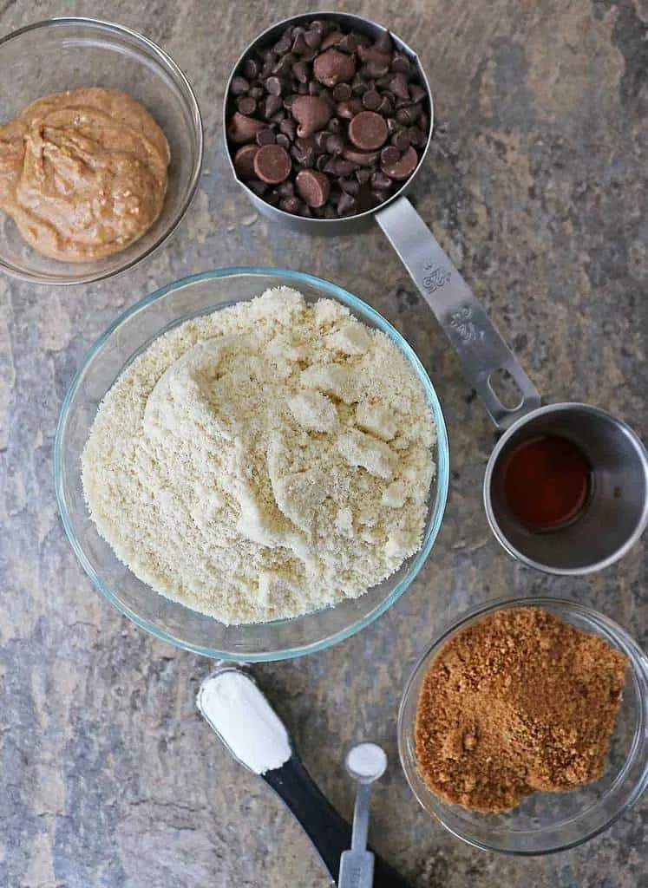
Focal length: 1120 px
the bowl rim located at <429, 521> camera depth (centimetres) = 46
estimated depth of the point at <643, 386> (centimetres) = 51
camera depth of the glass bowl located at <102, 553> (centimetres) = 48
sensor-to-measuring cup handle located at <456, 310> distance (centimetres) = 47
camera-to-metal rim of measuring cup located at <345, 219> distance (centimetres) = 46
distance camera to the point at <625, 657> (centimetres) = 48
the point at <42, 749> vs the almond flour located at <263, 460> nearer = almond flour located at <263, 460>
